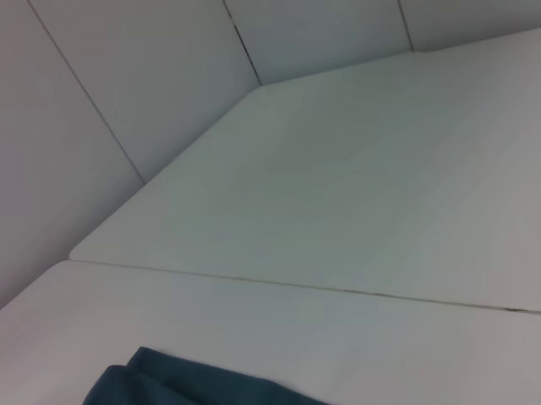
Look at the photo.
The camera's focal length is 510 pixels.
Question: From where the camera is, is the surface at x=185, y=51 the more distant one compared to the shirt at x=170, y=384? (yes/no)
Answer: Yes

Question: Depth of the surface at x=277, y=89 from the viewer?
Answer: 1.108 metres

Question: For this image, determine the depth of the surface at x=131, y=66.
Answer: 0.968 metres

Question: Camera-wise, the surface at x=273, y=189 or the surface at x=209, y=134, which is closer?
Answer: The surface at x=273, y=189

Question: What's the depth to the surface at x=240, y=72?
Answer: 1.153 metres

